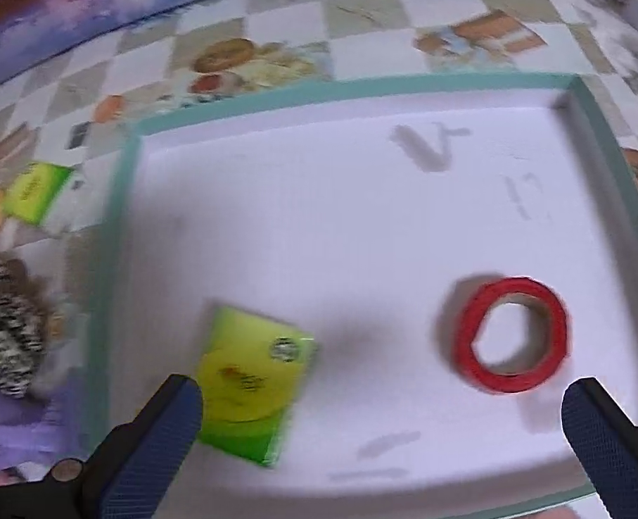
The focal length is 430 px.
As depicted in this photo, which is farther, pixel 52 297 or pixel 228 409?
pixel 52 297

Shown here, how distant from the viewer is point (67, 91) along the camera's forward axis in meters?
0.342

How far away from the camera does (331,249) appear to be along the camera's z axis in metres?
0.230

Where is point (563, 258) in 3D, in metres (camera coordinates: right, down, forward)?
(0.131, 0.000, 0.206)

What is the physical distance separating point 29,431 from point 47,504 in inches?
6.84

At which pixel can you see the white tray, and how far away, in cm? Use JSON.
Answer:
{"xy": [512, 108], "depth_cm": 25.0}

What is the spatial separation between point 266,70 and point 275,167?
94 millimetres

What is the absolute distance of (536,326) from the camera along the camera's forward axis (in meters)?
0.195

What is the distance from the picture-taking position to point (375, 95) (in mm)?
248

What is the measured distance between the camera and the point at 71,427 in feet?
0.652

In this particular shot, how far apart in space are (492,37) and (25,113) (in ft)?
1.429

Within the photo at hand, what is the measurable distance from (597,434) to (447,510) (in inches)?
4.78

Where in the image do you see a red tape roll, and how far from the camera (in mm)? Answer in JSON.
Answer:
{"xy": [512, 336], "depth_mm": 196}

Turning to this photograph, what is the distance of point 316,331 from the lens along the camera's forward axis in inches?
8.43

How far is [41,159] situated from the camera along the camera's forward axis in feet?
1.017

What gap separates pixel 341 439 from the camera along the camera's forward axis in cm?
19.2

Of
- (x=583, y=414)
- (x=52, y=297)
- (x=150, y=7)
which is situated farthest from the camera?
(x=150, y=7)

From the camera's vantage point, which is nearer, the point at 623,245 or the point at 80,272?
the point at 623,245

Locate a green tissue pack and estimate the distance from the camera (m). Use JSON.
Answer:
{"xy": [252, 382], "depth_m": 0.183}

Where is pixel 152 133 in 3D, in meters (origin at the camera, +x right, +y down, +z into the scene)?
(-0.112, -0.081, 0.264)
